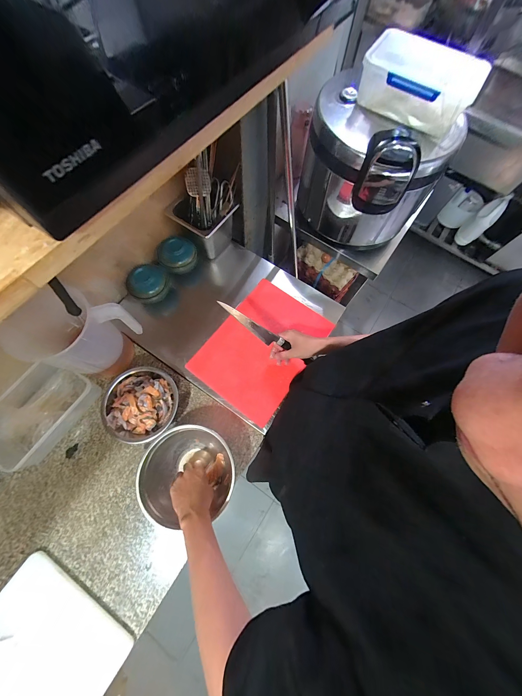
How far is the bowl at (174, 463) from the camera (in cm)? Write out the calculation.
Edge pixels: (180, 425), (180, 529)
Actual size ~ 25.2 cm
Size in the image = 529 - 425 = 104 px
Focal length ~ 240 px
Distance from the camera = focal length * actual size / size in the image = 240 * 25.2 / 104 = 58.2 cm
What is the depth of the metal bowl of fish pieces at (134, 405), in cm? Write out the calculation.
Edge pixels: (101, 404), (178, 404)
Actual size ~ 20.5 cm
Size in the image = 178 - 101 = 77 px
Distance from the camera = focal length * actual size / size in the image = 240 * 20.5 / 77 = 63.9 cm
